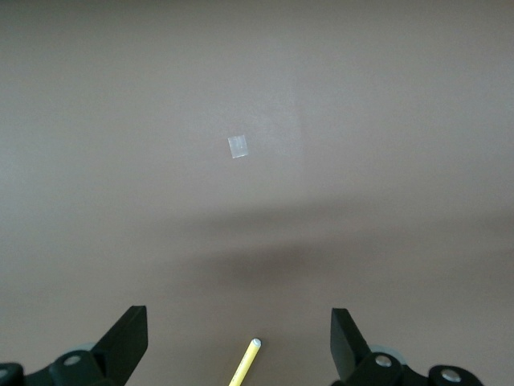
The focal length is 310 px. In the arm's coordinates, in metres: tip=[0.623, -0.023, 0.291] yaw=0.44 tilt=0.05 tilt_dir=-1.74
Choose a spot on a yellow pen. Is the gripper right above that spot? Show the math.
Yellow pen: pixel (249, 357)
Going straight down, the gripper lands at: (258, 212)
Gap right in the image ≈ -0.018 m
Gap up in the image ≈ -0.227 m
Image right, in the arm's axes = (cos(yaw), sin(yaw)) = (cos(0.44), sin(0.44)) = (0.905, 0.426)
Image up, in the arm's axes = (-sin(yaw), cos(yaw)) = (-0.426, 0.905)
Move = gap right × image right + gap up × image up = -0.018 × (0.905, 0.426) + (-0.227) × (-0.426, 0.905) = (0.080, -0.213) m
New position = tip + move = (0.623, -0.023) + (0.080, -0.213) = (0.703, -0.236) m
Length of the move = √(0.080² + (-0.213)²) = 0.228 m
Lined up (within 0.02 m)? 0.228 ≥ 0.02, so no
